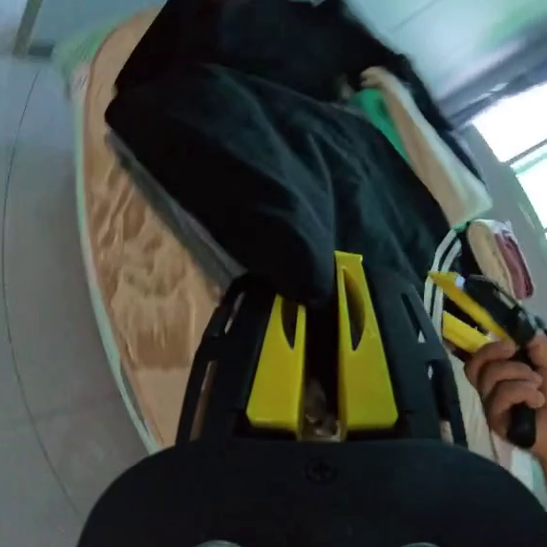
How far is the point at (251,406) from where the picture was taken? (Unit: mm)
66 mm
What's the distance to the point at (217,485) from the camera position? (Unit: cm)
4.6 cm
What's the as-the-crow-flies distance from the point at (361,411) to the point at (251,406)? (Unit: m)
0.028 m
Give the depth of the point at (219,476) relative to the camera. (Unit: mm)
48 mm
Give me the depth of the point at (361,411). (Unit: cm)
6.1 cm
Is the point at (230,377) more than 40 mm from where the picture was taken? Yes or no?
yes
